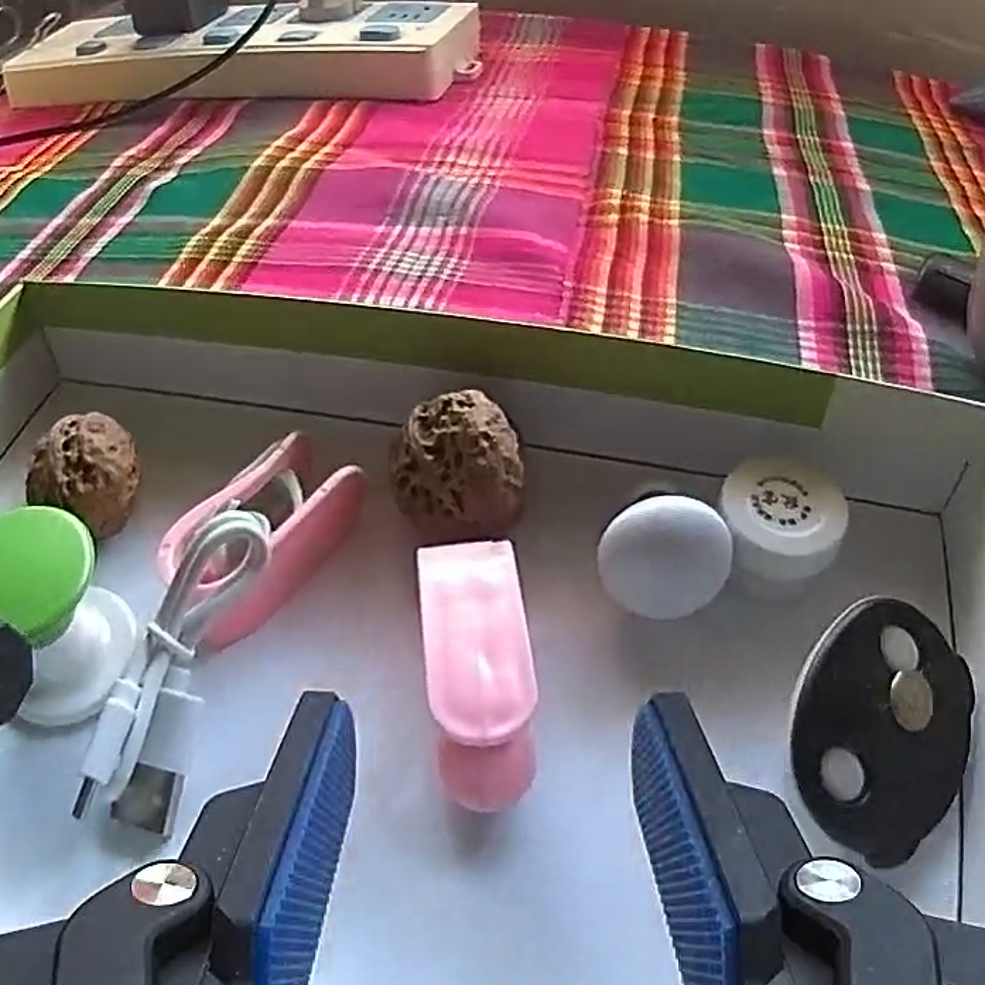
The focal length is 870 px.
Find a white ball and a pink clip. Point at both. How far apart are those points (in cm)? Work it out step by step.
White ball: at (669, 554), depth ≈ 16.0 cm
Pink clip: at (472, 599), depth ≈ 14.9 cm
Difference across the image ≈ 3.7 cm
Depth difference = 16.0 - 14.9 = 1.1 cm
Total distance = sqrt(difference across the image^2 + depth difference^2) = sqrt(3.7^2 + 1.1^2) = 3.9 cm
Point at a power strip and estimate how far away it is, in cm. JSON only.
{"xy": [393, 51], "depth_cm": 33.7}
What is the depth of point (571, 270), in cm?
25.6
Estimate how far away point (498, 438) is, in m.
0.168
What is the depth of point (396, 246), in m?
0.267
